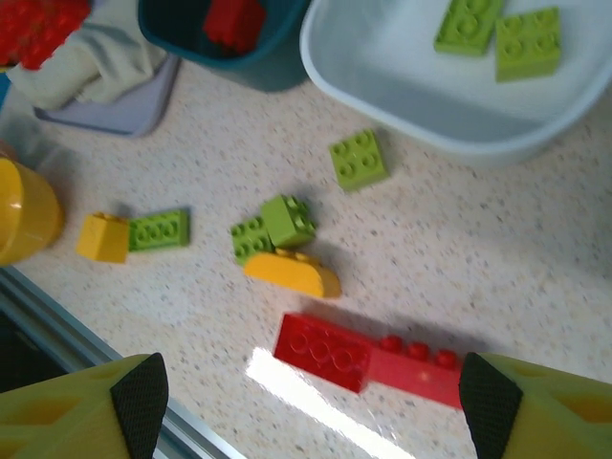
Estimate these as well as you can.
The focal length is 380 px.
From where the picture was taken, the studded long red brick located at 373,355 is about 214mm away.
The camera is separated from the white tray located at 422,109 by 252mm.
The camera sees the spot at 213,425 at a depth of 289mm.
